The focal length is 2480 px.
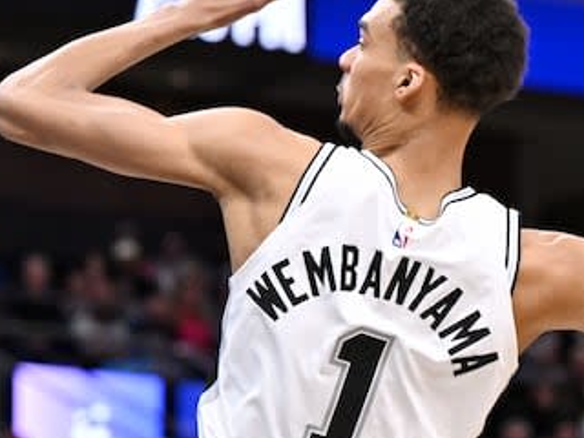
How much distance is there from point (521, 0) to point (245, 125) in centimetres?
1556

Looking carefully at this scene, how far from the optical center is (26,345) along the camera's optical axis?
14.8 meters

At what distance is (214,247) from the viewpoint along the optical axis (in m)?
22.7

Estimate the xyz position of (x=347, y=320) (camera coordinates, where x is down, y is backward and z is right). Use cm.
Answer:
(15, -370, 8)

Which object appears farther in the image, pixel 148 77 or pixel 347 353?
pixel 148 77

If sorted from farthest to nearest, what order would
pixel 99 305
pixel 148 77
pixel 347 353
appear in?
pixel 148 77, pixel 99 305, pixel 347 353

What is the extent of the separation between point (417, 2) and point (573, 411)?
45.3ft

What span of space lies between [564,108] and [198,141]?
62.6 ft

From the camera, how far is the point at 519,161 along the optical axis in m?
24.5

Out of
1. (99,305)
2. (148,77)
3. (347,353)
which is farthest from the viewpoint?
(148,77)

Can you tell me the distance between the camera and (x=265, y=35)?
17.2 metres

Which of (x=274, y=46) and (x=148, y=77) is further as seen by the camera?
(x=148, y=77)

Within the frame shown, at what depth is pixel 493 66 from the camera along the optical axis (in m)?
3.80

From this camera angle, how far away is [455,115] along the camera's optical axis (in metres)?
3.84

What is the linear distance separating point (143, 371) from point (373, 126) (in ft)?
35.3

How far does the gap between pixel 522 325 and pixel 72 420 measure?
10.3 metres

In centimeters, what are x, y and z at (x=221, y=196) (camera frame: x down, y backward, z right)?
(-3, -377, -11)

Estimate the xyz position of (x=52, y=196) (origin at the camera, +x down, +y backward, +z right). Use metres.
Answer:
(-0.20, -21.98, -2.13)

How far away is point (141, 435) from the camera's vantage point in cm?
1397

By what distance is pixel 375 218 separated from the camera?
12.3 feet

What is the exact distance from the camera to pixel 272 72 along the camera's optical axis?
17.8 meters

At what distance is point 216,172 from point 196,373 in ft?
36.7

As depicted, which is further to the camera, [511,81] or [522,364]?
[522,364]
